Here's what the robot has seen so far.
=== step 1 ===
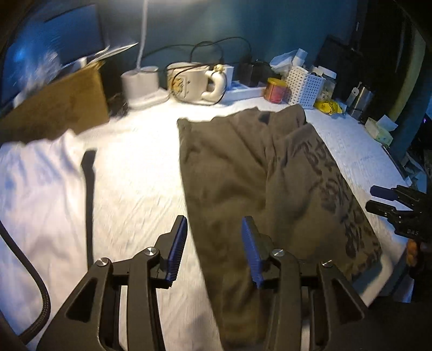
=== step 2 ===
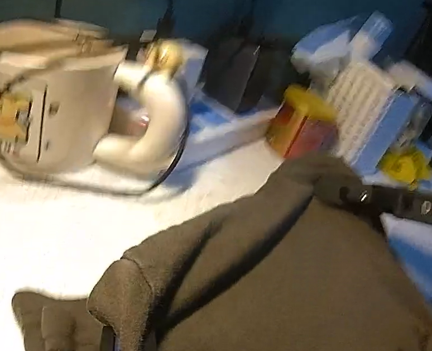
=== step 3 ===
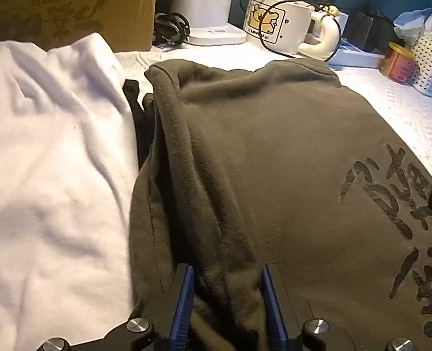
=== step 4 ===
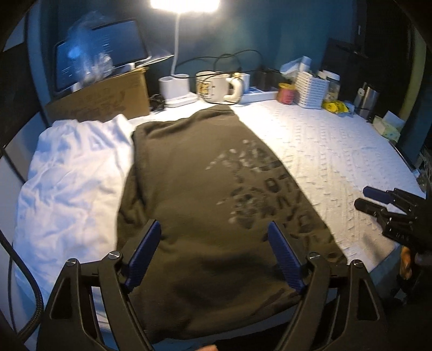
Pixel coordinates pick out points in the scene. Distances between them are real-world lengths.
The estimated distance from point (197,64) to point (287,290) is 530 mm.
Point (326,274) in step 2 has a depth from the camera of 192 mm.
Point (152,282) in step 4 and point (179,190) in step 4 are 110 mm apart.
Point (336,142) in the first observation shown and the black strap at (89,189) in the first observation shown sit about 495 mm from each other.
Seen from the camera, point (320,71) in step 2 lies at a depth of 336 mm.
